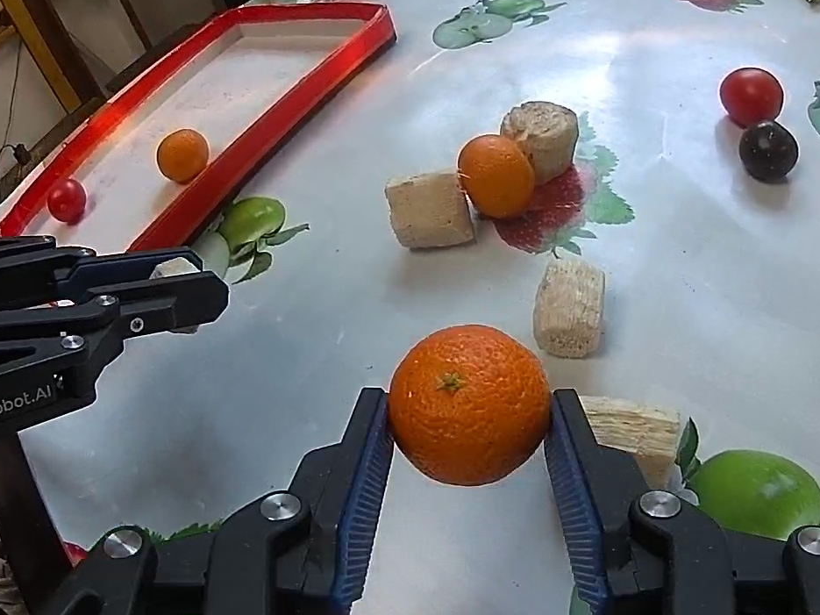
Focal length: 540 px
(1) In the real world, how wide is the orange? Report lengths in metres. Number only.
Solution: 0.03
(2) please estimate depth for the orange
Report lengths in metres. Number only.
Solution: 0.10
